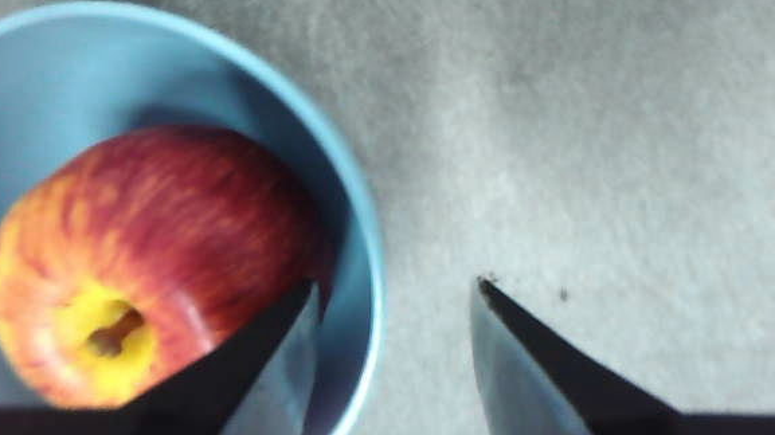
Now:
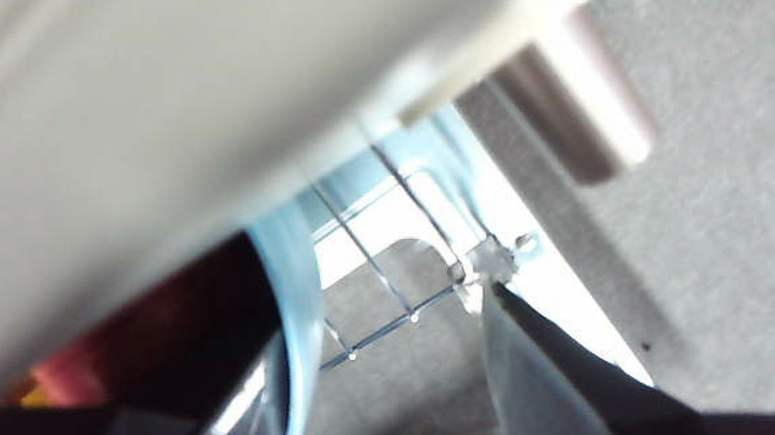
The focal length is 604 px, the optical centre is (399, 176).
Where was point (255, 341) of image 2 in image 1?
on the gripper
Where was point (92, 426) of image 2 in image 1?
on the gripper
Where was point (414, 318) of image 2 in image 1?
out of view
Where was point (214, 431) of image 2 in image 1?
on the gripper
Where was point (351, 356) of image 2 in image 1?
out of view
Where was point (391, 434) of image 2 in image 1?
out of view
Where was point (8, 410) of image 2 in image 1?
on the gripper
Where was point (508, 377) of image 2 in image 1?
on the gripper
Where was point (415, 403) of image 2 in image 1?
out of view
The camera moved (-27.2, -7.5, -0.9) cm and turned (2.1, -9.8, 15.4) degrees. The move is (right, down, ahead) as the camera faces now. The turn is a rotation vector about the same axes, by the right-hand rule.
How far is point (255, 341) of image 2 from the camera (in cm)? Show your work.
Same point in image 1: it moves with the camera, so can't triangulate
Depth ≈ 9.8 cm
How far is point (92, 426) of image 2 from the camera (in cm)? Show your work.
Same point in image 1: it moves with the camera, so can't triangulate
Depth ≈ 5.5 cm
